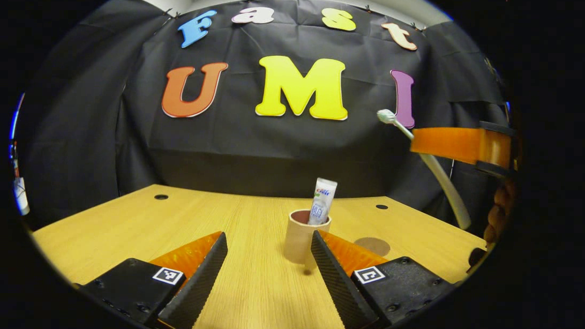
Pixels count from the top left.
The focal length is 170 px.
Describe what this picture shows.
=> A wide-angle view of a wooden desk with a tube of toothpaste standing in a cup, an orange gripper holding a toothbrush on the right, and colourful letters on a black backdrop behind.
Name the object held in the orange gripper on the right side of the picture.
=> A toothbrush.
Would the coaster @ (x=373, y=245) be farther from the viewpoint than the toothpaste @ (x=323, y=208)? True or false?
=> True.
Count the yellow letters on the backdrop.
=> There are two yellow letters.
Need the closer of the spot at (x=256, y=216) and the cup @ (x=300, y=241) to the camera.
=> The cup @ (x=300, y=241), it seems.
